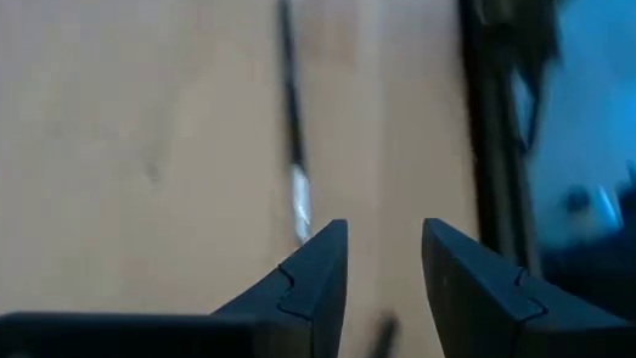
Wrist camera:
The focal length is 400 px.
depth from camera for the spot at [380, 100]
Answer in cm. 20.3 centimetres
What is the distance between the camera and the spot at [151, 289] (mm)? 151 millimetres
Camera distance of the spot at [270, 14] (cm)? 21.1 centimetres
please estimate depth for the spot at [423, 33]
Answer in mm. 226 millimetres
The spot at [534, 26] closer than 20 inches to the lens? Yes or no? yes
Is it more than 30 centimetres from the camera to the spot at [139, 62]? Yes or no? no
